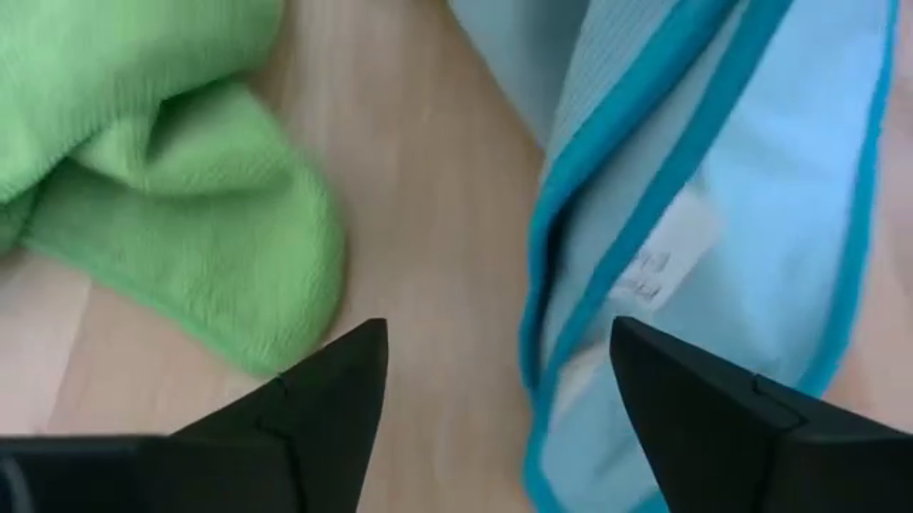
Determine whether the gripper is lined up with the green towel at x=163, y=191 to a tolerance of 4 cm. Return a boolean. false
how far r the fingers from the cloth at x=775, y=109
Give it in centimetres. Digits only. 16
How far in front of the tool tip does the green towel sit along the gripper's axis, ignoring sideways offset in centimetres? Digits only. 4
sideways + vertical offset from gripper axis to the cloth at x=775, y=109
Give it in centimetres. right: 11 and up: 5
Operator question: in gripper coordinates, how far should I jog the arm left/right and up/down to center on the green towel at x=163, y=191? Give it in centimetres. left: 10 and up: 3
